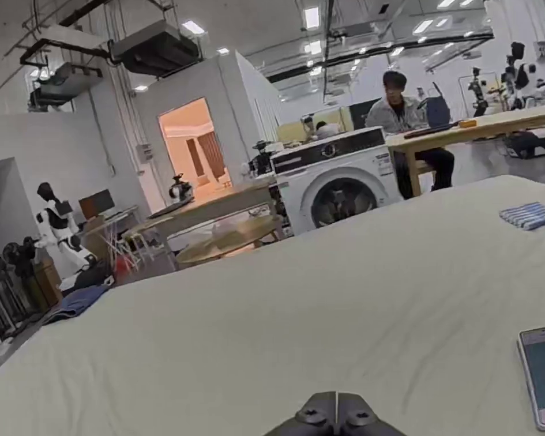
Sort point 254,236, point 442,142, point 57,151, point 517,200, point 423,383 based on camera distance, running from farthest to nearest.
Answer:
point 57,151
point 254,236
point 442,142
point 517,200
point 423,383

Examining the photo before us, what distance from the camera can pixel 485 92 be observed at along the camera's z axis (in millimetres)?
5507

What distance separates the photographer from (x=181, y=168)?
7.002 meters

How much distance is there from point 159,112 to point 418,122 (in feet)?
18.428

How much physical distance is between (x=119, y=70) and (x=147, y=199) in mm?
2845

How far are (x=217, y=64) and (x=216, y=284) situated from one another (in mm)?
6417

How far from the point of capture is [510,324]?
0.369 metres

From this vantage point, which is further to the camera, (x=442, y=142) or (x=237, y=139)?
(x=237, y=139)

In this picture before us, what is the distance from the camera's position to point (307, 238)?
1109 millimetres

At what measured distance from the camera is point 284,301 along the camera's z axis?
719 mm

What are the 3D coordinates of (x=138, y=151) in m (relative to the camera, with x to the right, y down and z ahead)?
(-2.777, -1.382, 6.407)

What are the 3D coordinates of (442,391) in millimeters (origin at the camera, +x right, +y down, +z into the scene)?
(202, 213, 324)

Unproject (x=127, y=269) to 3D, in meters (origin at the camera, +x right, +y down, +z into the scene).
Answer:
(-2.168, 0.705, 4.569)

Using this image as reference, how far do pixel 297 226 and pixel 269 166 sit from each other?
1465 millimetres

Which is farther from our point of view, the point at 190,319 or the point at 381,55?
the point at 381,55

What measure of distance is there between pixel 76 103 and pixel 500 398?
763.4 centimetres

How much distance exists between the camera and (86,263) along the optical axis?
372.8cm

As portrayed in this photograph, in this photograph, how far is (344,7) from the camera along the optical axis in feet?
26.158

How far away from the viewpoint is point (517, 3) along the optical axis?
4.348 metres

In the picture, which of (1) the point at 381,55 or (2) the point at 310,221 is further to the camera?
(1) the point at 381,55

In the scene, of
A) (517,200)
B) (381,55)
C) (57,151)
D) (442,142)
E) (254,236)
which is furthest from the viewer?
(381,55)

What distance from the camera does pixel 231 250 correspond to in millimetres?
1903

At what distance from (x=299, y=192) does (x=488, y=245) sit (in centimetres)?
113.6
